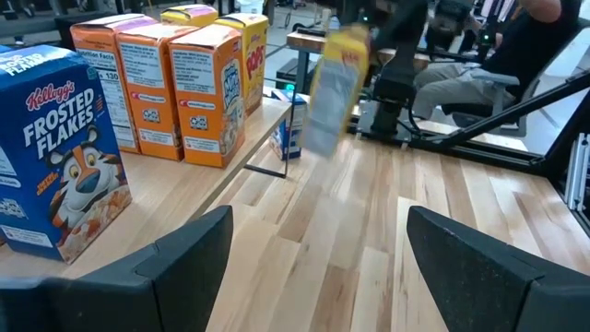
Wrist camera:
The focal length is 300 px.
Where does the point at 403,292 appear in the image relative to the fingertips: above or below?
Below.
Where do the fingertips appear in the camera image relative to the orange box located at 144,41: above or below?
Below.
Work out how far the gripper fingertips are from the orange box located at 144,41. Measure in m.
About 0.229 m.
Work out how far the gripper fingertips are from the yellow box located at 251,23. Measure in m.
About 0.315 m.
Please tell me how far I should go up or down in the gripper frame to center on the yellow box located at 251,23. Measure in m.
Up by 0.097 m.
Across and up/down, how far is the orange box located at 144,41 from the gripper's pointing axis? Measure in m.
Left by 0.137 m, then up by 0.071 m.
